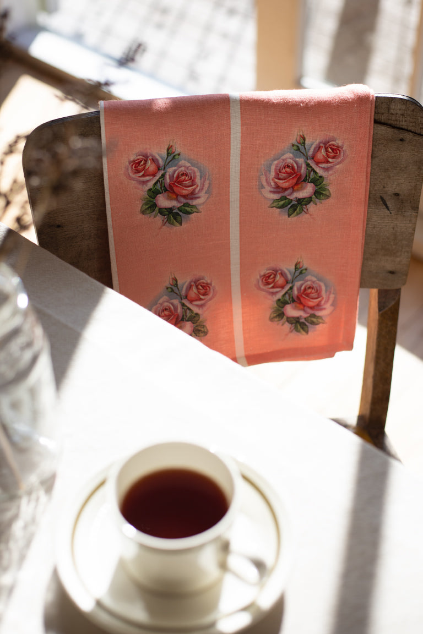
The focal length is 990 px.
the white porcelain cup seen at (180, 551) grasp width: 7.7 centimetres
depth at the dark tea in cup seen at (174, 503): 68.1 centimetres
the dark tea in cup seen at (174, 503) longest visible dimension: 7.2 centimetres
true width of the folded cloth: 29.6 centimetres
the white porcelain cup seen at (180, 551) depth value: 63.2 centimetres
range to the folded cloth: 95.9 centimetres
